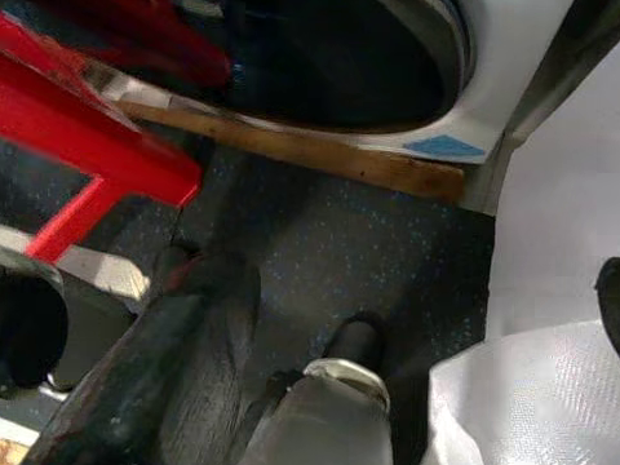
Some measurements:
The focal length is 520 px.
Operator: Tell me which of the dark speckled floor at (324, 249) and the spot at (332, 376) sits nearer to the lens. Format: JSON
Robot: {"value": "spot at (332, 376)"}
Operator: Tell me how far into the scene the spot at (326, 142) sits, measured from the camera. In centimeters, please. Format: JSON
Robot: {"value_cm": 73.0}
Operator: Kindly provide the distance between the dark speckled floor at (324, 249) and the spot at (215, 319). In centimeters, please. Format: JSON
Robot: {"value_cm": 59.3}
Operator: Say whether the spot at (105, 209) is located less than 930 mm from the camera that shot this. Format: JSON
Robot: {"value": true}
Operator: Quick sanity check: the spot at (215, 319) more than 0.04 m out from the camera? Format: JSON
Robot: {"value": true}
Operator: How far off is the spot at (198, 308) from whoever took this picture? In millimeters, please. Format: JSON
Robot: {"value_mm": 72}
